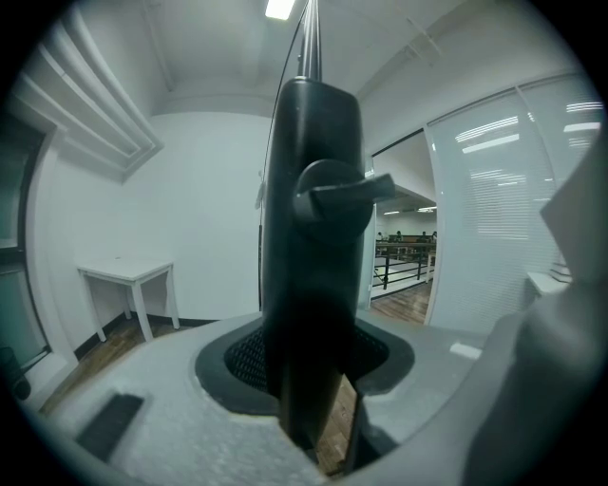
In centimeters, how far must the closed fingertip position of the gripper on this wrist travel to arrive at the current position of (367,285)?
206.0

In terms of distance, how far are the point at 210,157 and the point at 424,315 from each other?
340.9cm

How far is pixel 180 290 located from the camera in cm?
121.2

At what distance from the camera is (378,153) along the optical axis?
1.825 metres

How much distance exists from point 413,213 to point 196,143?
4.979m

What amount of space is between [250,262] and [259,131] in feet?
4.975

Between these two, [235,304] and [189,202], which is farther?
[235,304]

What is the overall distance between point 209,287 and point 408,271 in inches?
152.70

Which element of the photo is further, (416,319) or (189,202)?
(416,319)

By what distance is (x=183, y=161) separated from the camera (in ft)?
3.817

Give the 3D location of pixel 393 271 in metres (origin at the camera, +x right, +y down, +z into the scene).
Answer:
(1.929, 0.681, 2.785)

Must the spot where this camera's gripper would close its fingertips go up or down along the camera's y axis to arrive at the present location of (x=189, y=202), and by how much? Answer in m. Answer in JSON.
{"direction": "up", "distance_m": 0.448}

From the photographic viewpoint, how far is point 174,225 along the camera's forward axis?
3.876 feet

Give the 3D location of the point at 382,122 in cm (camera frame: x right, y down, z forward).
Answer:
(116.7, -177.7, 163.8)

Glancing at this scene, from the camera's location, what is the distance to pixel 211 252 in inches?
52.12

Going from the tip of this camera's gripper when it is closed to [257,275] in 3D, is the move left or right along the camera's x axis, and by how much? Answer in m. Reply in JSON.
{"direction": "left", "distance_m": 0.512}

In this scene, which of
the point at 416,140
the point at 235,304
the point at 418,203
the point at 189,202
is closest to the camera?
the point at 189,202

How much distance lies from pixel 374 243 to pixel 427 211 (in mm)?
2912

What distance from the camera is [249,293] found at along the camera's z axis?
145.8cm

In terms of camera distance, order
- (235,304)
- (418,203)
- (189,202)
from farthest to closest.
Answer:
1. (418,203)
2. (235,304)
3. (189,202)

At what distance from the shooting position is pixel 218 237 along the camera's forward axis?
4.408ft

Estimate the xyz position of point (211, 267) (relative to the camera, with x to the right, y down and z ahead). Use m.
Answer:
(-0.971, 0.277, 1.328)

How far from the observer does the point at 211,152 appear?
1.256 metres

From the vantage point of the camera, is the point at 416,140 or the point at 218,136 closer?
the point at 218,136

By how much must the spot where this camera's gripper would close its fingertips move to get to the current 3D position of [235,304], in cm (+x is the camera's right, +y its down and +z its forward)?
(-77.4, 64.8, 130.3)

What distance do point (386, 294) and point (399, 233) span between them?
2282mm

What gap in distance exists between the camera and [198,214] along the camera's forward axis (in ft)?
4.142
